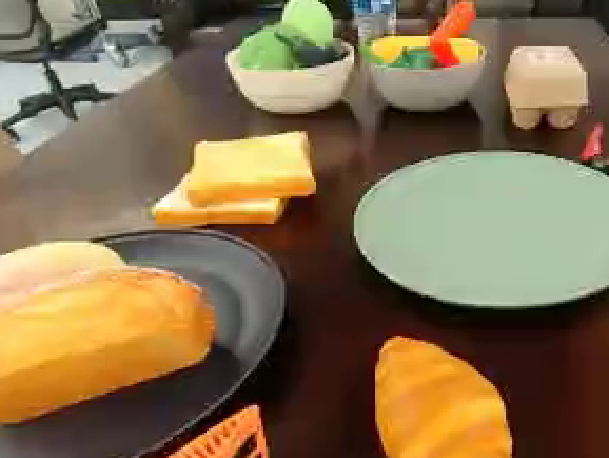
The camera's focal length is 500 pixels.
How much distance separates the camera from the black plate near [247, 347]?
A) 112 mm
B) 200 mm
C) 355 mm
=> C
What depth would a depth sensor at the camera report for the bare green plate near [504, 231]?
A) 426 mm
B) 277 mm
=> A
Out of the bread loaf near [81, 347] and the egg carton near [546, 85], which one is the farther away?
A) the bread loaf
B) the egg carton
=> B
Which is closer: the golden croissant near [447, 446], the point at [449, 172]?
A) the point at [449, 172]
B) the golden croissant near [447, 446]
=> B
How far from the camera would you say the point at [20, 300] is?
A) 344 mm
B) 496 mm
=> A
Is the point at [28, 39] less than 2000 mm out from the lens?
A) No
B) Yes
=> A
